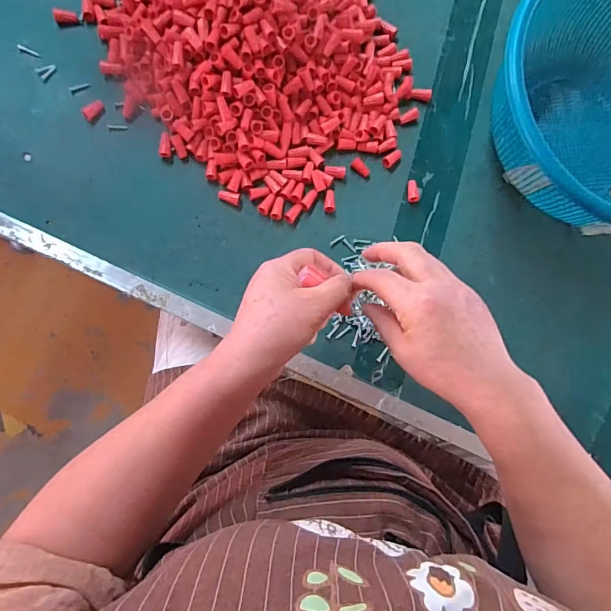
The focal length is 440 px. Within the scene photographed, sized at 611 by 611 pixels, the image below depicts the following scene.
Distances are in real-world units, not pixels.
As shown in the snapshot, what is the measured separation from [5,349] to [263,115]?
1034mm

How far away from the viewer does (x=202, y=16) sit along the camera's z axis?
439mm

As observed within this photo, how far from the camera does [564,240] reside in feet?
1.72

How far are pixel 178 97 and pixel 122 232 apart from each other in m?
0.15

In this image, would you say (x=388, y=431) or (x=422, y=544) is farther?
(x=388, y=431)

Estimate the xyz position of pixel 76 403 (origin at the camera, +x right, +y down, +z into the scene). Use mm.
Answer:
(-612, 263, 1108)

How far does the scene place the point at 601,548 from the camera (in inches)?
11.33

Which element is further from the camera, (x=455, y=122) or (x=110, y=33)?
(x=455, y=122)

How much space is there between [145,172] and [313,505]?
0.37 metres

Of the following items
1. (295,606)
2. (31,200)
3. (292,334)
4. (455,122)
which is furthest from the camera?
(455,122)

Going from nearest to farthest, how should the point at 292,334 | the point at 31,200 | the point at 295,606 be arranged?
the point at 295,606 < the point at 292,334 < the point at 31,200

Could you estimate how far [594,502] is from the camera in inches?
11.74

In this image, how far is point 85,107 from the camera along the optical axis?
0.45 meters

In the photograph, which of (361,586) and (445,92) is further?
(445,92)

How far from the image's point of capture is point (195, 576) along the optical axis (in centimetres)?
19.9

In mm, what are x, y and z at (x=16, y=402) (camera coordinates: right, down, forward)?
(-753, 253, 1070)

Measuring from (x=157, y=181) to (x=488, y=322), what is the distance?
0.35m

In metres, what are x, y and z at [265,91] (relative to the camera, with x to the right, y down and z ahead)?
(-0.043, -0.219, 0.461)

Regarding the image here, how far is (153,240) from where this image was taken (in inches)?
17.93

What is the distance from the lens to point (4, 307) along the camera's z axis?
3.695 ft

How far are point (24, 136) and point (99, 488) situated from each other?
377mm

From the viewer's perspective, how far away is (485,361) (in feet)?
1.02

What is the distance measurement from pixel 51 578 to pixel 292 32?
503 mm
